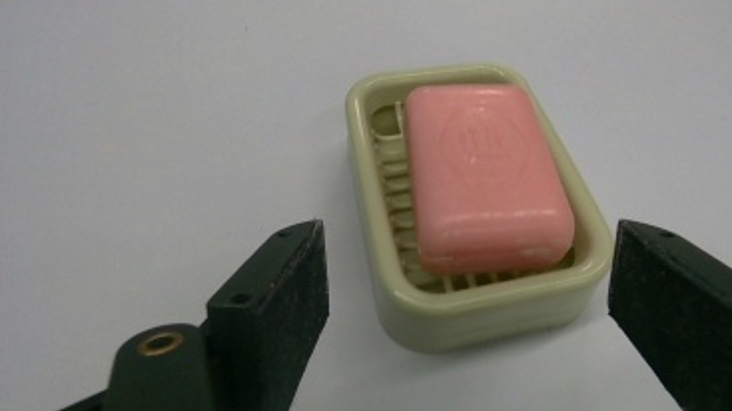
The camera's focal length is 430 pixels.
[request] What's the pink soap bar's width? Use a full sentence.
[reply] The pink soap bar is approximately 52 mm in width.
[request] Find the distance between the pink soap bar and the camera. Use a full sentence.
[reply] The pink soap bar has a depth from the camera of 144 mm.
